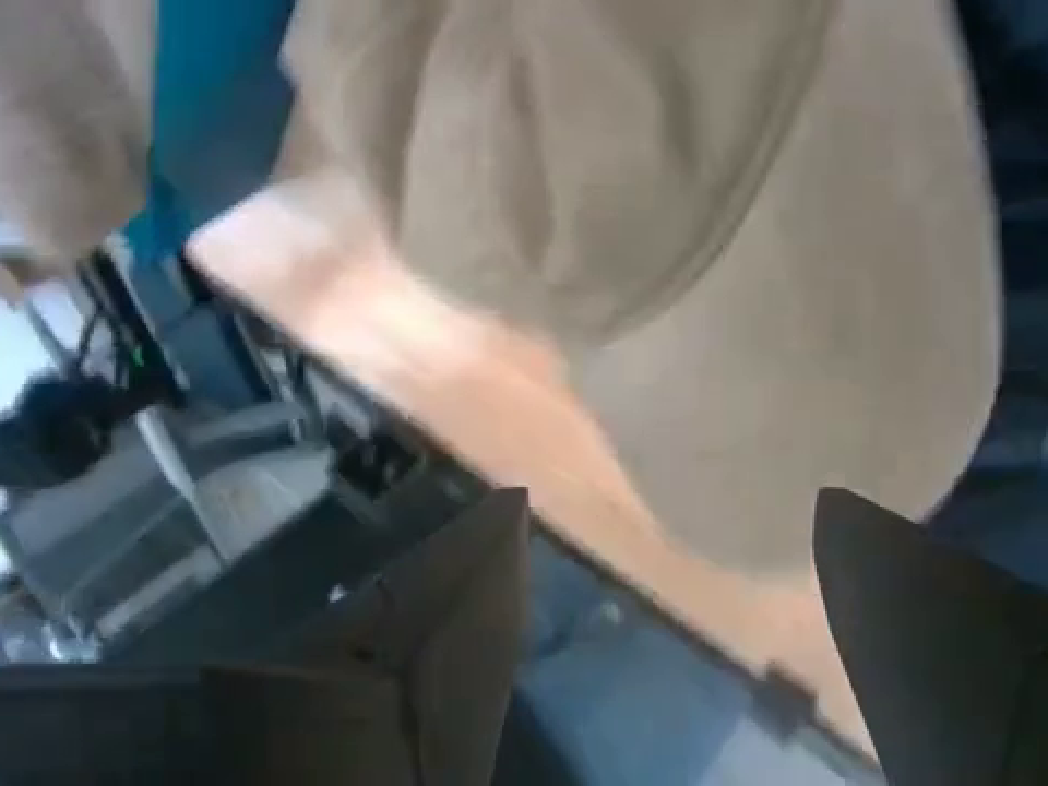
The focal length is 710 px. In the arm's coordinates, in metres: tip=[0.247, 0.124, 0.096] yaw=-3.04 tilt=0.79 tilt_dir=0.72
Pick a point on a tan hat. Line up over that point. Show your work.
Tan hat: at (684, 219)
Going straight down, the gripper lands at: (843, 341)
Error right in the image ≈ -0.030 m
Error up in the image ≈ 0.022 m
Image right, in the arm's axes = (cos(yaw), sin(yaw)) = (cos(-3.04), sin(-3.04)) = (-0.995, -0.101)
Image up, in the arm's axes = (-sin(yaw), cos(yaw)) = (0.101, -0.995)
Move = error right * image right + error up * image up = -0.030 * (-0.995, -0.101) + 0.022 * (0.101, -0.995) = (0.032, -0.019) m
Goal = tip + move = (0.247, 0.124) + (0.032, -0.019) = (0.279, 0.105) m
Length of the move = sqrt(0.032^2 + (-0.019)^2) = 0.037 m
Lined up before moving (within 0.02 m)? 0.037 >= 0.02, so no
